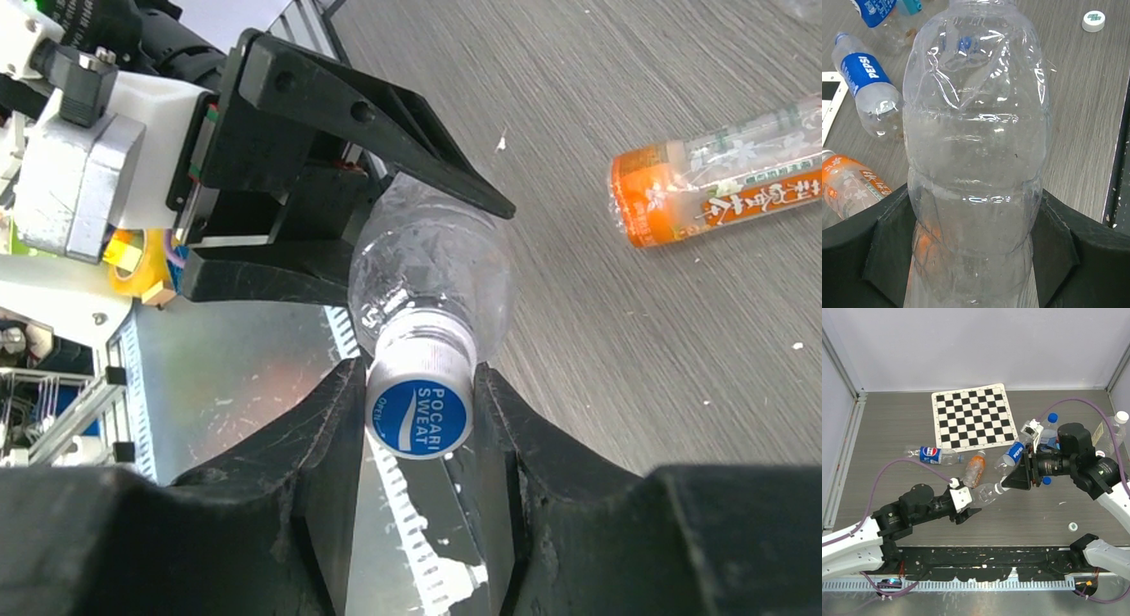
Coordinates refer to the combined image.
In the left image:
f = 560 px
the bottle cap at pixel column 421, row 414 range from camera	0.139 m
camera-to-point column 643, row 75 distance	0.414 m
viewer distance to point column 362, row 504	0.496 m
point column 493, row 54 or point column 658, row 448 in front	point column 658, row 448
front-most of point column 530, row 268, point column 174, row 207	point column 174, row 207
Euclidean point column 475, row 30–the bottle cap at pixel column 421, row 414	0.491 m
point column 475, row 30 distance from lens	0.528 m
